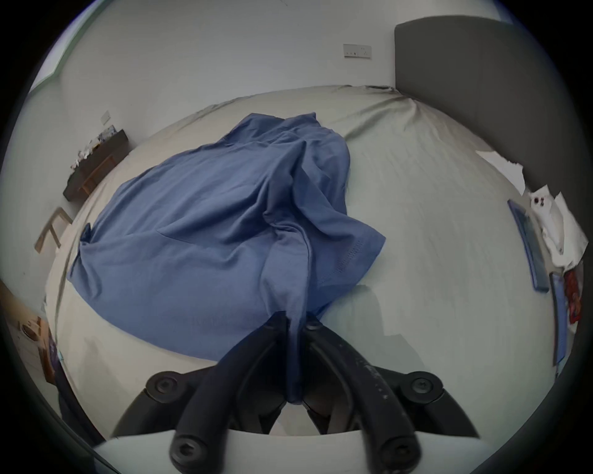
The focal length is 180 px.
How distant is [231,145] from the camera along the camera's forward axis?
0.309 meters

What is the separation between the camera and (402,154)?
0.234 metres

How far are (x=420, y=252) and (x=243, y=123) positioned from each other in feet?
1.291

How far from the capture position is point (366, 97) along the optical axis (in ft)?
1.751

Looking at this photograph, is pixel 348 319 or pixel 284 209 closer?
pixel 348 319

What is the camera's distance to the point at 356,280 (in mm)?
124

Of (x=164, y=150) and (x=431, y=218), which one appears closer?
(x=431, y=218)

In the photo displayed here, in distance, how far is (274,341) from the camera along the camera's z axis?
7.2 cm

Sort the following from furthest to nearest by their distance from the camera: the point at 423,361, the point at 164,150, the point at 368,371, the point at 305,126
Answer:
the point at 164,150, the point at 305,126, the point at 423,361, the point at 368,371

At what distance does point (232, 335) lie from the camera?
117mm

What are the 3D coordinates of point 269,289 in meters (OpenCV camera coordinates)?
(-0.019, 0.037, 0.120)

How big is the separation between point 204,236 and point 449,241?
0.257m

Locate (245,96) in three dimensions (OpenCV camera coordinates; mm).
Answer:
(-341, -940, 889)

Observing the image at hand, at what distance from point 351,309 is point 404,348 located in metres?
0.053

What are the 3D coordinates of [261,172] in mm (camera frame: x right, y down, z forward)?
(-45, -82, 210)

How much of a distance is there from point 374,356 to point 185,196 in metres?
0.288

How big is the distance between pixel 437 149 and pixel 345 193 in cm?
26.2

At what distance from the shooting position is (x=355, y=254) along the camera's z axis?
0.131 m

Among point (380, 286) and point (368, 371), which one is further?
point (380, 286)

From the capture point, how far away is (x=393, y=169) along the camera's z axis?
0.210 metres

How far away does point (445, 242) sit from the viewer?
136 mm

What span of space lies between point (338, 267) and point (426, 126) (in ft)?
1.604

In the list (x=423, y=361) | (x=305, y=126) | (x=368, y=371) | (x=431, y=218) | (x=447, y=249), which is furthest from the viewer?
(x=305, y=126)
